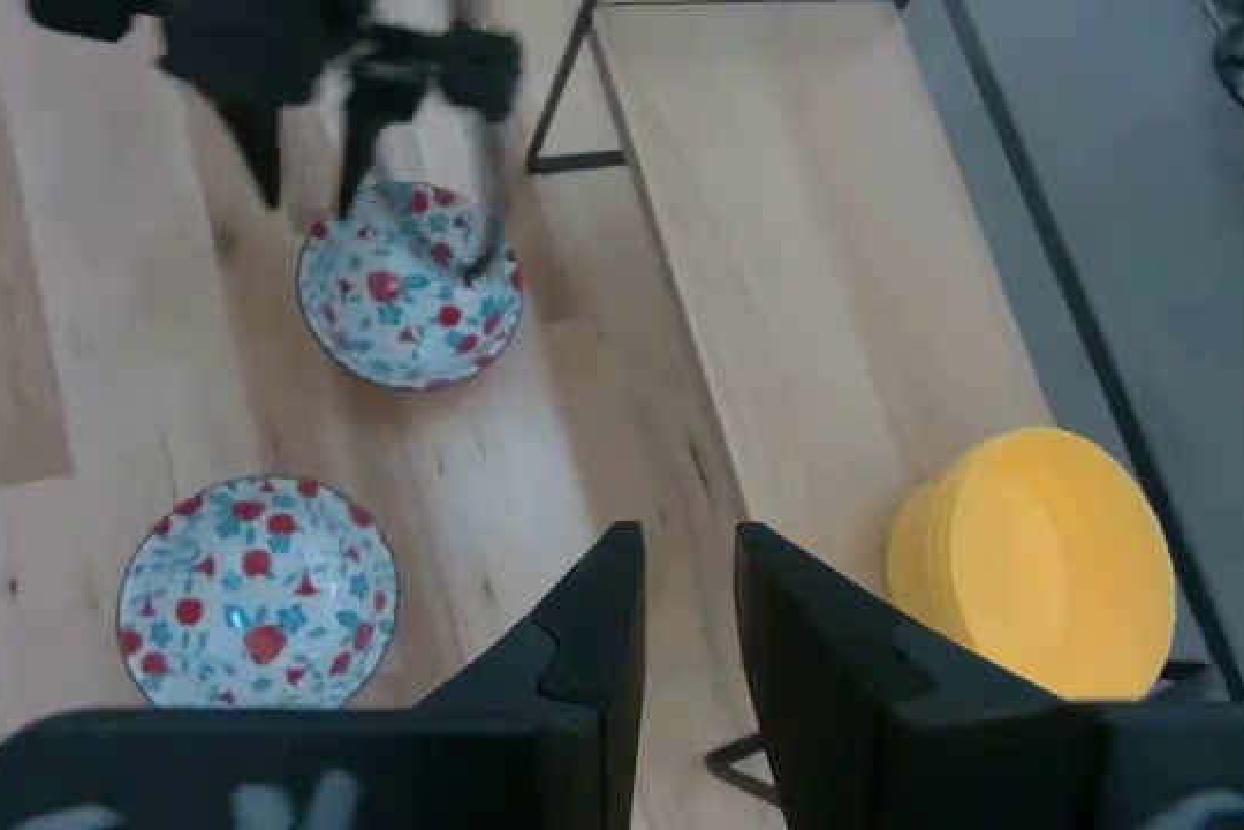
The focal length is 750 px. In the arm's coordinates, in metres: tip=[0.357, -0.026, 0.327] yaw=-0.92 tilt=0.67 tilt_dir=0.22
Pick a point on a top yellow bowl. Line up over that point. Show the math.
Top yellow bowl: pixel (1053, 572)
Where the gripper would land: (450, 587)
Offset right in the image: about 0.258 m
Offset up in the image: about 0.006 m
Image right, in the arm's axes = (cos(yaw), sin(yaw)) = (cos(-0.92), sin(-0.92)) = (0.606, -0.796)
Image up, in the arm's axes = (-sin(yaw), cos(yaw)) = (0.796, 0.606)
Move = offset right * image right + offset up * image up = 0.258 * (0.606, -0.796) + 0.006 * (0.796, 0.606) = (0.161, -0.202) m
New position = tip + move = (0.357, -0.026) + (0.161, -0.202) = (0.518, -0.228) m
Distance to move = sqrt(0.161^2 + (-0.202)^2) = 0.258 m
Already lined up (within 0.02 m)? 0.258 >= 0.02, so no
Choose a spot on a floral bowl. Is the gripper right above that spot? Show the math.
Floral bowl: pixel (259, 598)
Where the gripper would land: (450, 587)
Offset right in the image: about -0.099 m
Offset up in the image: about -0.006 m
Image right, in the arm's axes = (cos(yaw), sin(yaw)) = (cos(-0.92), sin(-0.92)) = (0.606, -0.796)
Image up, in the arm's axes = (-sin(yaw), cos(yaw)) = (0.796, 0.606)
Move = offset right * image right + offset up * image up = -0.099 * (0.606, -0.796) + (-0.006) * (0.796, 0.606) = (-0.065, 0.075) m
New position = tip + move = (0.357, -0.026) + (-0.065, 0.075) = (0.292, 0.049) m
Distance to move = sqrt((-0.065)^2 + 0.075^2) = 0.099 m
Lined up (within 0.02 m)? 0.099 >= 0.02, so no
